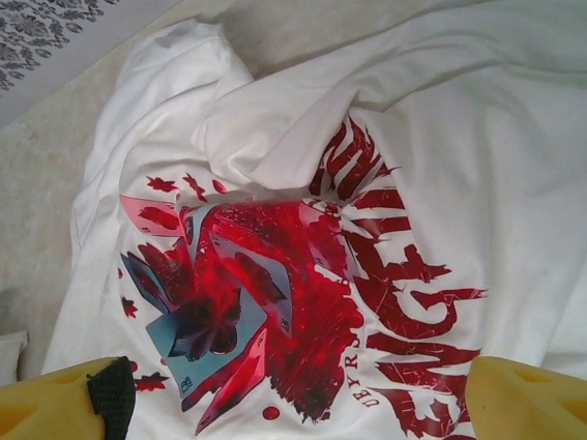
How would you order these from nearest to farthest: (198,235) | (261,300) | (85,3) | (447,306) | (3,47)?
1. (447,306)
2. (261,300)
3. (198,235)
4. (85,3)
5. (3,47)

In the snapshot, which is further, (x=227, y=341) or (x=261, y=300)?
(x=227, y=341)

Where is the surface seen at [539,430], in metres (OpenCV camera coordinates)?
(0.041, 0.035, 0.066)

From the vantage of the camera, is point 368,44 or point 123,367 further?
point 368,44

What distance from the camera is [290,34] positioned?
0.296 metres

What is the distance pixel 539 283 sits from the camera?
0.614 ft

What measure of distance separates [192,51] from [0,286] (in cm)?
41.3

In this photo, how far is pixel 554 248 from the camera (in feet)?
0.611

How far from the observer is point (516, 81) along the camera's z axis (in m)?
0.206

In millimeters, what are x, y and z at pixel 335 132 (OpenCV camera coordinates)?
(25, -52, 242)

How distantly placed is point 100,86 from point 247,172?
25.8 centimetres

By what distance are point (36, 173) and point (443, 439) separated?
51.4 centimetres

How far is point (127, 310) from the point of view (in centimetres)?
31.9

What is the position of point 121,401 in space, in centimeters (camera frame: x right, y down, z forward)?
(-3.8, 4.0, 8.9)

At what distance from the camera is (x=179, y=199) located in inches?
12.27

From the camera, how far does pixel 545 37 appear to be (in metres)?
0.201

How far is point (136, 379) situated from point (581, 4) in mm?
359

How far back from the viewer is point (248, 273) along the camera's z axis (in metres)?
0.257

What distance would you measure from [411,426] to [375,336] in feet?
0.144

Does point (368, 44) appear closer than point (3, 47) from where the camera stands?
Yes

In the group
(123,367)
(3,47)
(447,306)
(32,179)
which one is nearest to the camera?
(123,367)

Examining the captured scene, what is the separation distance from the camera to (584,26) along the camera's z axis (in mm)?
193
